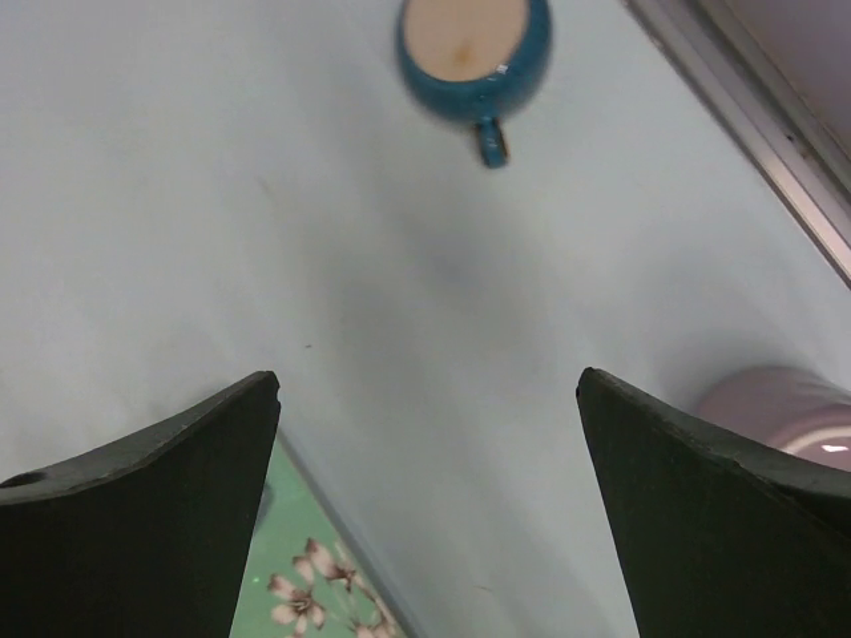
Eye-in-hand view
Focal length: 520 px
Question: From the fingertips, how far forward (along the gripper axis) is the blue mug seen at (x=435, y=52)?
Answer: 194mm.

Question: Where does the blue mug sit laterally compared with the fingertips?
Answer: Right: 3mm.

